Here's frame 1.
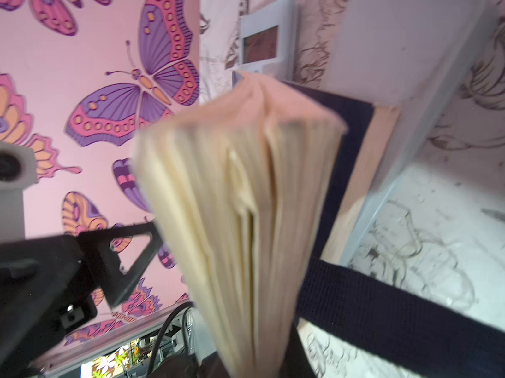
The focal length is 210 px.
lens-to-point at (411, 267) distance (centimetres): 12.9
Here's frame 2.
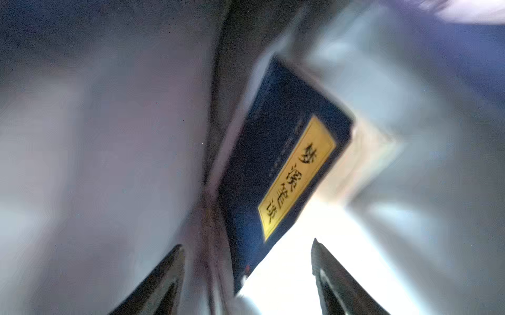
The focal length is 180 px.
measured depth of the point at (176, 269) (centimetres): 8.5
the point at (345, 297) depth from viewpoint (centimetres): 6.6
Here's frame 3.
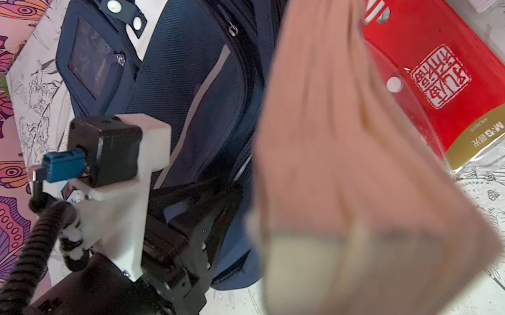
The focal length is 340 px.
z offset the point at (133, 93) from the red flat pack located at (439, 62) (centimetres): 19.3
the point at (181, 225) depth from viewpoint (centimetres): 26.3
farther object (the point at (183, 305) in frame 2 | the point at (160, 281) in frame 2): point at (183, 305) in frame 2
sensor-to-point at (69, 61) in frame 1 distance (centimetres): 33.5
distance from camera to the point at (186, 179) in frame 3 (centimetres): 34.6
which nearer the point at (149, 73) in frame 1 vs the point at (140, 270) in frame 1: point at (140, 270) in frame 1
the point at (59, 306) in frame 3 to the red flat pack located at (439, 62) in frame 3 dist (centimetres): 29.0
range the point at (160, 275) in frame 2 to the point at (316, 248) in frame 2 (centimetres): 7.4
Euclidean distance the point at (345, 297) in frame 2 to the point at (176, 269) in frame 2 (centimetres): 7.3
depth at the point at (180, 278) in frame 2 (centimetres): 9.0
